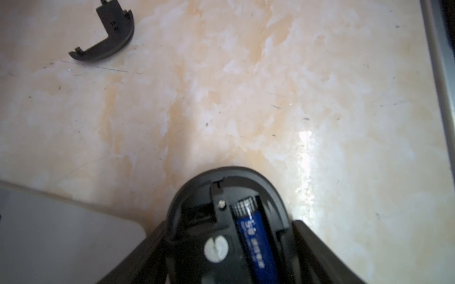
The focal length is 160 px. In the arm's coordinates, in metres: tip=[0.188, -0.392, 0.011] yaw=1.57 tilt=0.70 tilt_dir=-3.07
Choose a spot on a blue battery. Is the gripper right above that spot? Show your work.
Blue battery: pixel (253, 235)
Where the gripper would land: (230, 230)
Offset right in the image ~ 0.012 m
Offset up in the image ~ 0.005 m, after correcting for the viewing angle (in raw pixels, the point is below the landing spot)
Image right, in the arm's axes = (cos(yaw), sin(yaw)) = (cos(1.57), sin(1.57)) = (0.001, 1.000)
Image up, in the arm's axes = (-sin(yaw), cos(yaw)) = (-1.000, 0.001)
Move = offset right * image right + offset up * image up = 0.012 * (0.001, 1.000) + 0.005 * (-1.000, 0.001) = (-0.005, 0.012) m
Target = tip + move = (0.188, -0.392) + (-0.005, 0.012) = (0.183, -0.380) m
Distance to move = sqrt((-0.005)**2 + 0.012**2) = 0.013 m
Lined up (within 0.02 m)? 0.013 < 0.02, so yes
